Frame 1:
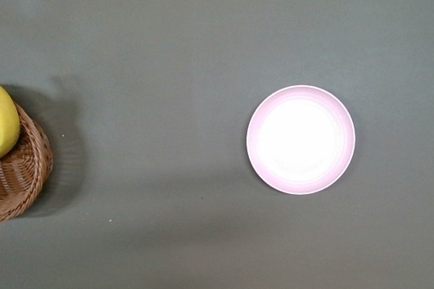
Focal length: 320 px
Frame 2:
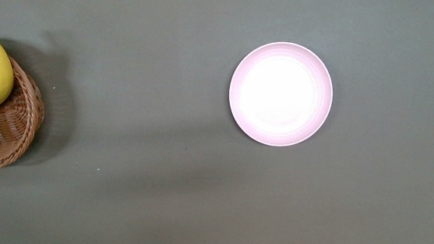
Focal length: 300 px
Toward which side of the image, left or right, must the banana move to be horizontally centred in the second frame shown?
Right.
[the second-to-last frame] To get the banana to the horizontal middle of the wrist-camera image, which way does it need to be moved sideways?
Right.
